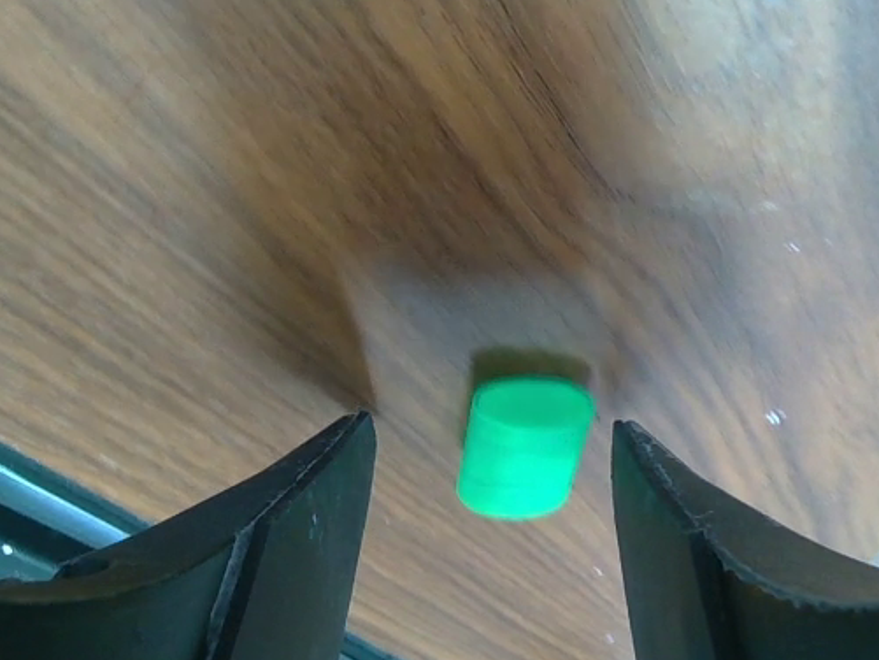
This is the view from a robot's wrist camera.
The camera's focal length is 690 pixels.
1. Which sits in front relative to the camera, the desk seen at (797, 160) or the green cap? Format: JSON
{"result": "desk"}
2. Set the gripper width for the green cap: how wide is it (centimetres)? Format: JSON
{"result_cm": 2.5}
